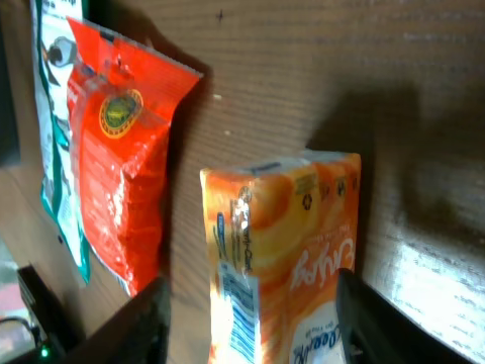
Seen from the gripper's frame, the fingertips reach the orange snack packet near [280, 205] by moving 0.009 m to the right, 0.031 m up and 0.000 m forward.
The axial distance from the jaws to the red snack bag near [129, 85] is 0.109 m.
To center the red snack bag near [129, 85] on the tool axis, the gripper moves 0.062 m to the left and 0.045 m up.
